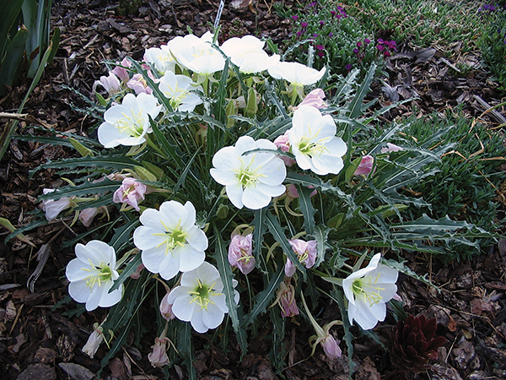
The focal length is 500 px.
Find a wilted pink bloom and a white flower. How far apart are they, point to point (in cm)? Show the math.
Wilted pink bloom: pixel (242, 253), depth ≈ 53.1 cm
White flower: pixel (170, 239), depth ≈ 51.5 cm
Offset in the image plane ≈ 7.5 cm
Depth offset = 53.1 - 51.5 = 1.6 cm
Straight-line distance = √(offset in the image plane² + depth offset²) = √(7.5² + 1.6²) = 7.7 cm
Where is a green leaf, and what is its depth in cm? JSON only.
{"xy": [229, 290], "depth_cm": 52.2}
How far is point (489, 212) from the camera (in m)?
0.779
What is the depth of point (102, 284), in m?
0.549
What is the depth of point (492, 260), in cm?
78.1
